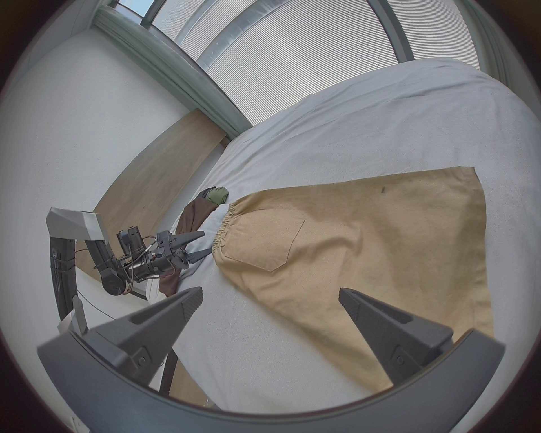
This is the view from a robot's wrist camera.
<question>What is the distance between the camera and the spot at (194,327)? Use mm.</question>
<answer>It's about 270 mm away.</answer>
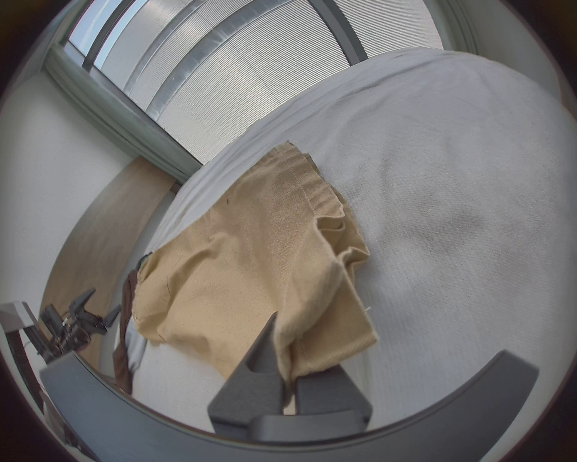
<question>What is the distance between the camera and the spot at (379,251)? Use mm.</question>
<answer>It's about 95 mm away.</answer>
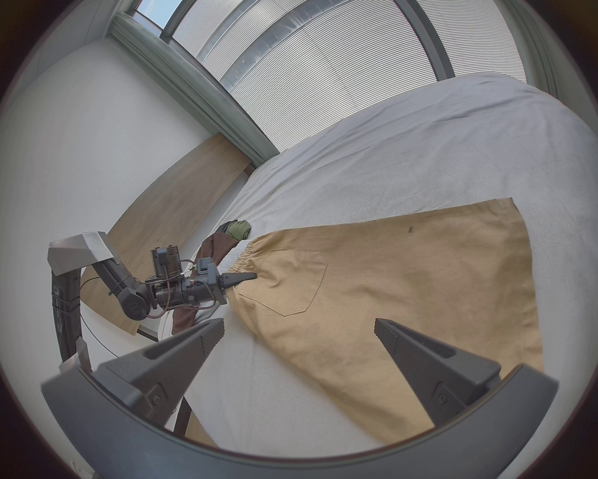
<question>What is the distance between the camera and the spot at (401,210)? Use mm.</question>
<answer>It's about 231 mm away.</answer>
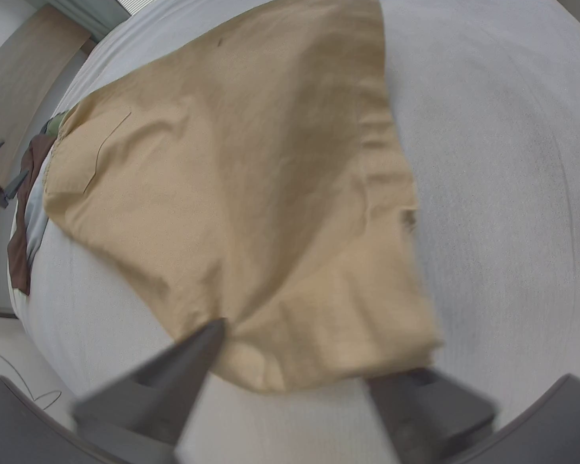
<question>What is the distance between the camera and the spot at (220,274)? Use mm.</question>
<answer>It's about 110 mm away.</answer>
